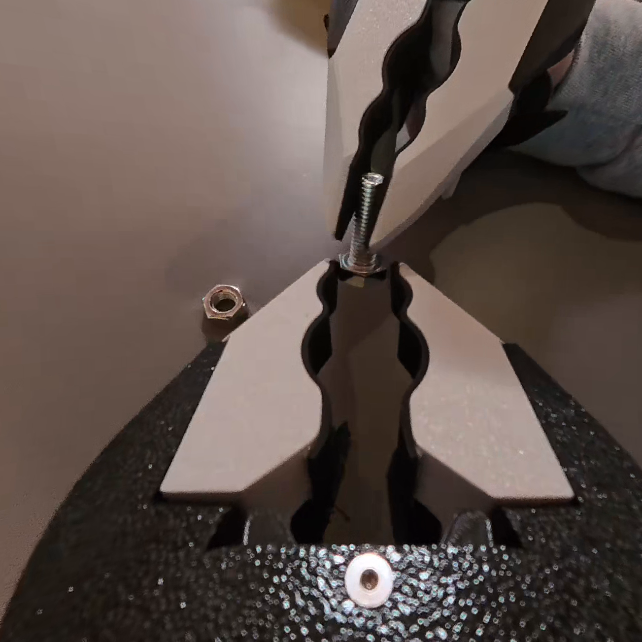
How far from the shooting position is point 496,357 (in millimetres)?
87

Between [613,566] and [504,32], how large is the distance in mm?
145

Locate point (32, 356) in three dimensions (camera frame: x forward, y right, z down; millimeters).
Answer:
(171, -111, 13)

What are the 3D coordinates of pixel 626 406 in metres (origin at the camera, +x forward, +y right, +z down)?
(0.169, 0.141, 0.039)

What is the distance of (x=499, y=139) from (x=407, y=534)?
0.174m

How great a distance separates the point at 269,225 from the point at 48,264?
98 millimetres

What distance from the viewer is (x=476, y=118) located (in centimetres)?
11.5

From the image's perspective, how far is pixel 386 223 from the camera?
0.397 ft

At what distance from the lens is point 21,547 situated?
143mm

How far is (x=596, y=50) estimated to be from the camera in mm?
178

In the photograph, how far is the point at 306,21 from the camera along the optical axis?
0.286 m

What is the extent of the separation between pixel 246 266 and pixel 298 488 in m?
0.137

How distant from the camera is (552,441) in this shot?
69 millimetres

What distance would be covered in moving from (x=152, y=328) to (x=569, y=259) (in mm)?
213

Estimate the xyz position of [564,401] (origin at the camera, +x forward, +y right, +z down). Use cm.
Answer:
(7.6, 5.0, 1.6)

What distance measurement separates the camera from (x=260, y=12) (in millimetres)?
287

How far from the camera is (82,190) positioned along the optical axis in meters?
0.208
